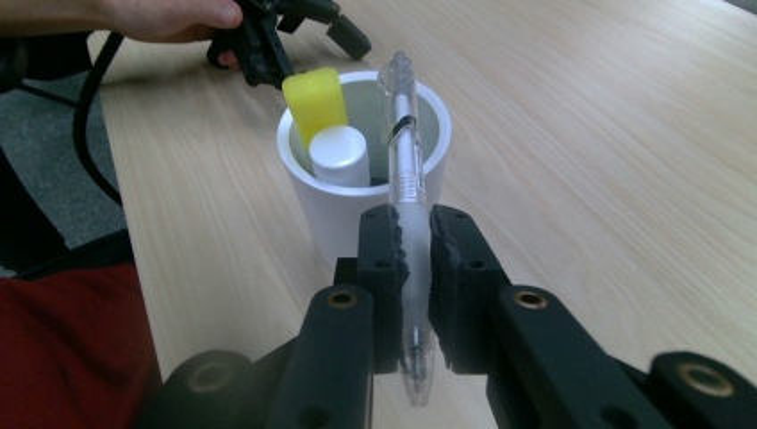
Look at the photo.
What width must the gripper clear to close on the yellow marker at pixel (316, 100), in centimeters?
2.3
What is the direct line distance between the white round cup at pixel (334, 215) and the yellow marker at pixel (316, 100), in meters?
0.054
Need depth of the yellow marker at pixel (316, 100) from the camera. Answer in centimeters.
16.2
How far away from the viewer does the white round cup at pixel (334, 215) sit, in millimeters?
185
